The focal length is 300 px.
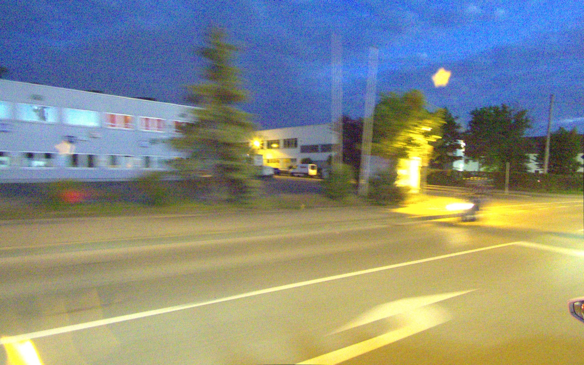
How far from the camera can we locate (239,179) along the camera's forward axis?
999 cm

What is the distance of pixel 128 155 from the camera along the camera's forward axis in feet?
80.9

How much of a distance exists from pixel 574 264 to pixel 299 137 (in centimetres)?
5827

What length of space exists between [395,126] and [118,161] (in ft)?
70.4

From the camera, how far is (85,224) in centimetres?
748

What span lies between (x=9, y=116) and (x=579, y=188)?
54.8 meters

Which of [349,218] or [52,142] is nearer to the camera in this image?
[349,218]

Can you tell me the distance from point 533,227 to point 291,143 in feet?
183

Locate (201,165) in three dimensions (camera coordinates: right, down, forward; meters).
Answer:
(-3.00, -0.60, 9.65)

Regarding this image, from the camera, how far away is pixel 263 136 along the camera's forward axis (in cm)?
1056

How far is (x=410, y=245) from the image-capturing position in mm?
7061

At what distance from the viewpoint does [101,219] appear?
8.11 m

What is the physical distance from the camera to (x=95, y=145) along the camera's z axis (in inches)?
910

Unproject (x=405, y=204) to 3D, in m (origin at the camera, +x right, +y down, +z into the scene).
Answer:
(5.64, 0.96, 15.16)

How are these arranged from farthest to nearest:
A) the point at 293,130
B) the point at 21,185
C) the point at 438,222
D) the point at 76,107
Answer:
the point at 293,130 → the point at 76,107 → the point at 21,185 → the point at 438,222

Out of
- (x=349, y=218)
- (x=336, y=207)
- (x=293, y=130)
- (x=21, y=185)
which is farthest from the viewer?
(x=293, y=130)

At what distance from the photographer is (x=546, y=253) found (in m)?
6.45

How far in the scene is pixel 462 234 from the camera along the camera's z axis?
342 inches

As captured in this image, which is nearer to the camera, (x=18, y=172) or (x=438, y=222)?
(x=438, y=222)

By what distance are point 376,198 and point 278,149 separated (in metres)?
54.1

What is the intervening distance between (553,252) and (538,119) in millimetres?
42207

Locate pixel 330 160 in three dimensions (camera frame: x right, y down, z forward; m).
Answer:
(6.52, -4.20, 54.52)
